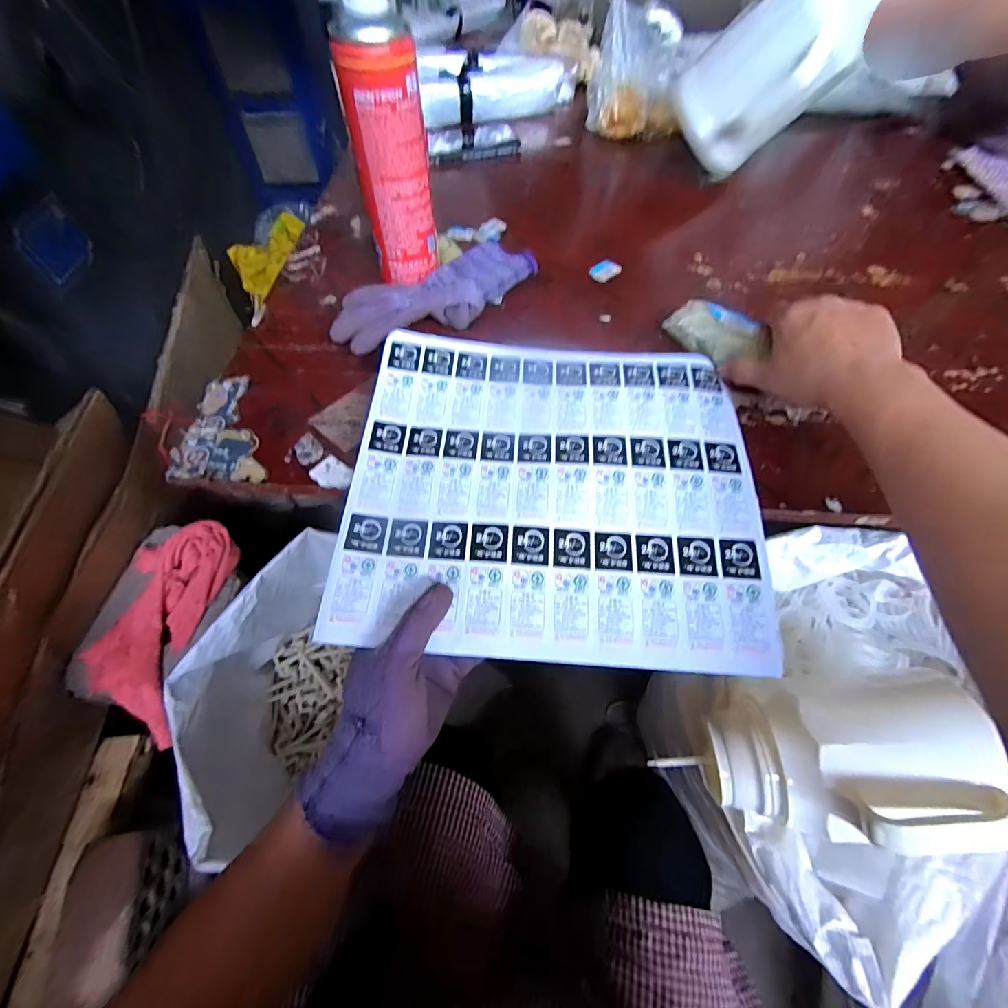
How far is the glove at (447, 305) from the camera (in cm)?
44.3
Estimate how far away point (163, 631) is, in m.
0.547
